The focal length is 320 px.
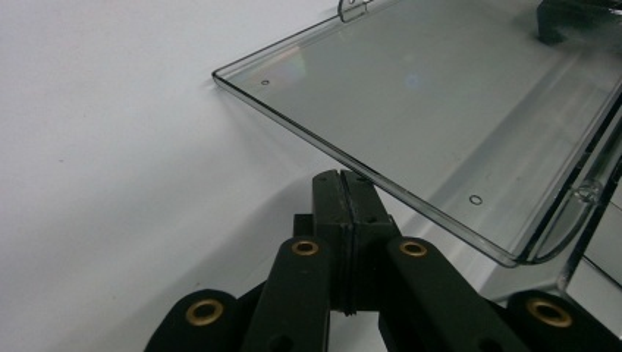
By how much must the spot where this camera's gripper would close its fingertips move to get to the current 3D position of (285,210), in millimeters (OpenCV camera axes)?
(-19, 5, 1)

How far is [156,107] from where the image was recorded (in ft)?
0.42

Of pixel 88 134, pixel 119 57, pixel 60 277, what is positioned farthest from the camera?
pixel 119 57

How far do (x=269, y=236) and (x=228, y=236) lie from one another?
1.4cm

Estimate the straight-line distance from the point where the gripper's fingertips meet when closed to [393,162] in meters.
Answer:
0.04

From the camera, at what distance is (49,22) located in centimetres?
14.1

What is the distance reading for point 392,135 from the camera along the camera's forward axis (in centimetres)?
14.1

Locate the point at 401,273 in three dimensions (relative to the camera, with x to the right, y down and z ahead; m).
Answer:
(0.017, 0.019, 0.061)

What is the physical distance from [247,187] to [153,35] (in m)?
0.09

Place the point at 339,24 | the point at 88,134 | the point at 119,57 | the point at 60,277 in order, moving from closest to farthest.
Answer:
the point at 60,277 < the point at 88,134 < the point at 119,57 < the point at 339,24

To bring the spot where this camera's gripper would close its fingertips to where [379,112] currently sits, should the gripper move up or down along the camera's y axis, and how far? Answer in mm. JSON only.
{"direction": "up", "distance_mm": 37}

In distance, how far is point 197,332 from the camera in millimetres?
48

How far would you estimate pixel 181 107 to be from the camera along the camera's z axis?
0.13 m

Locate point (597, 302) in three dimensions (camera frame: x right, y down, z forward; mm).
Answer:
(104, 46, 115)

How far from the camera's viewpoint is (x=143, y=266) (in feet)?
0.32

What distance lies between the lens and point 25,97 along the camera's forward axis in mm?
120

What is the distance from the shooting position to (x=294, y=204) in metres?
0.12

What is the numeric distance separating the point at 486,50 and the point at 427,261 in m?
0.17

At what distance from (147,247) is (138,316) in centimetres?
2.0

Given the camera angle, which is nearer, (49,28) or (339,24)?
(49,28)

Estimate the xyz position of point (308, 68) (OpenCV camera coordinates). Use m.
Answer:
(-0.001, -0.052, 0.153)

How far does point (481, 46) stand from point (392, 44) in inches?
2.30

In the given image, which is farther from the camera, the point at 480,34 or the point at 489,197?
the point at 480,34

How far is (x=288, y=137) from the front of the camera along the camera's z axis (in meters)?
0.13

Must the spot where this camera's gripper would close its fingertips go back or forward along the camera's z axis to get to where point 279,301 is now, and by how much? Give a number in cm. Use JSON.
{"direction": "back", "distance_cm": 6.0}

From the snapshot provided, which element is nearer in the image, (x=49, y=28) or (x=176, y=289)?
(x=176, y=289)

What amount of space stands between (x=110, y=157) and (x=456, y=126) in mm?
147
